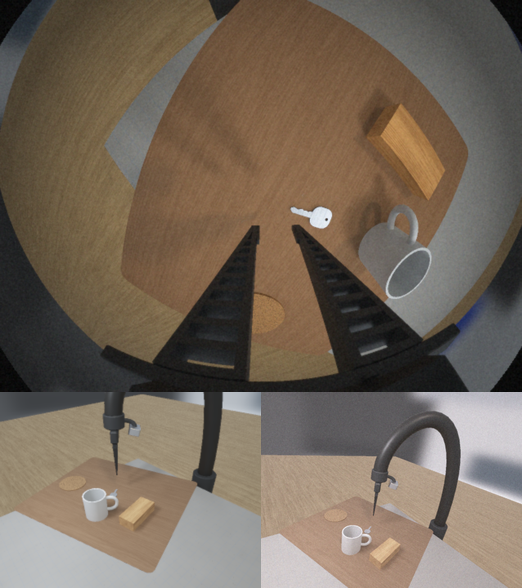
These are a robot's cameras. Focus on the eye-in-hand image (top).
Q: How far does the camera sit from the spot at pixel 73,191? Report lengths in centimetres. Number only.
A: 101.6
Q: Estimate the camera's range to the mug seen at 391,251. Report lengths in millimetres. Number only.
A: 162
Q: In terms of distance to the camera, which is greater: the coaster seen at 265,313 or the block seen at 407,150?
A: coaster
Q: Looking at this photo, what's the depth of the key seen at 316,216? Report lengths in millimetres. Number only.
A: 210
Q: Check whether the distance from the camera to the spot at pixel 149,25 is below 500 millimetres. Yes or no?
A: no
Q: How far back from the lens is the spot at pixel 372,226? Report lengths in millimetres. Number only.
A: 215
